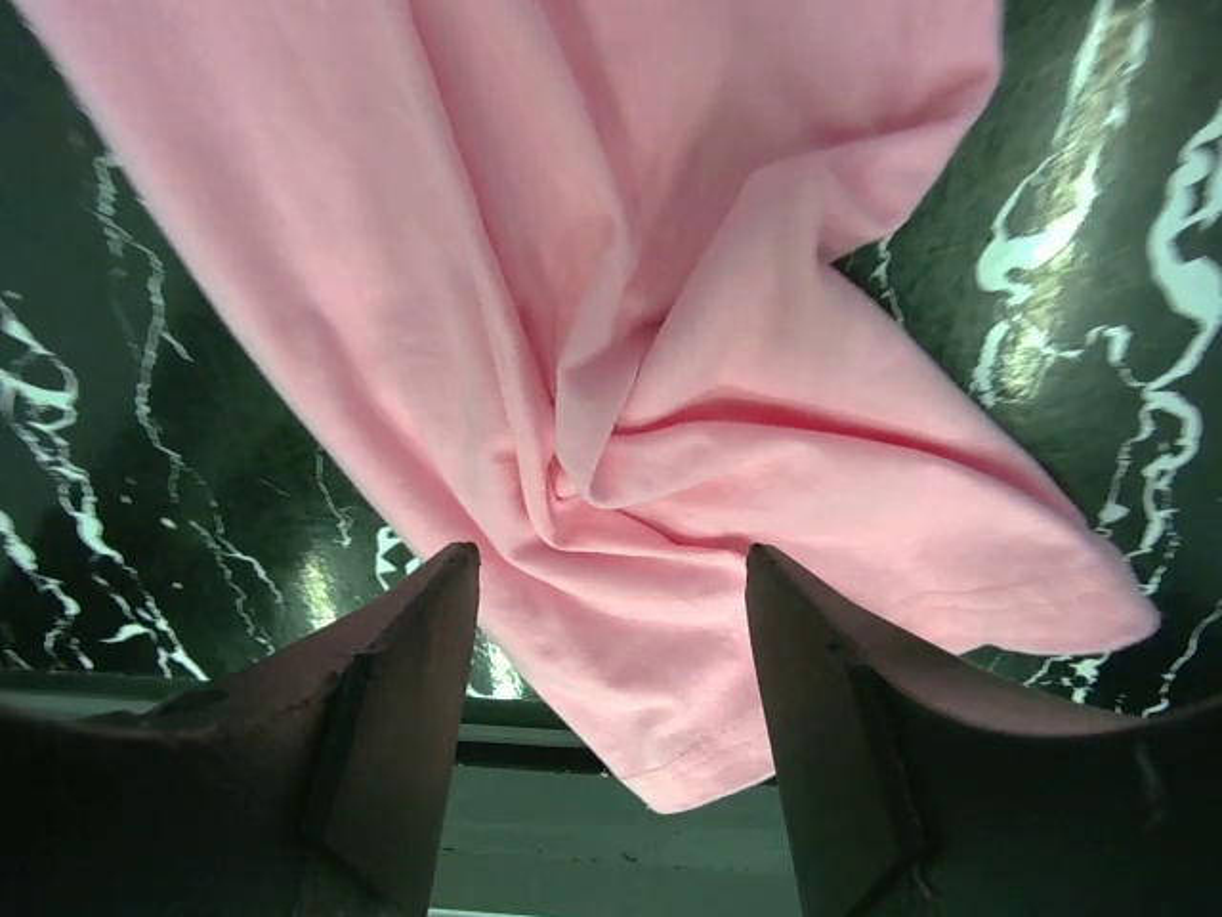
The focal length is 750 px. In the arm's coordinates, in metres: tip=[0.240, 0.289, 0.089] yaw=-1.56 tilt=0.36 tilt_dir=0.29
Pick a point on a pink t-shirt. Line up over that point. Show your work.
Pink t-shirt: pixel (669, 363)
Where the gripper would land: (635, 423)
Error right in the image ≈ 0.008 m
Error up in the image ≈ 0.018 m
Image right, in the arm's axes = (cos(yaw), sin(yaw)) = (cos(-1.56), sin(-1.56)) = (0.011, -1.000)
Image up, in the arm's axes = (-sin(yaw), cos(yaw)) = (1.000, 0.011)
Move = error right × image right + error up × image up = 0.008 × (0.011, -1.000) + 0.018 × (1.000, 0.011) = (0.018, -0.008) m
Goal = tip + move = (0.240, 0.289) + (0.018, -0.008) = (0.258, 0.281) m
Distance to move = √(0.018² + (-0.008)²) = 0.01970 m
Already lined up (within 0.02 m)? 0.01970 < 0.02, so yes
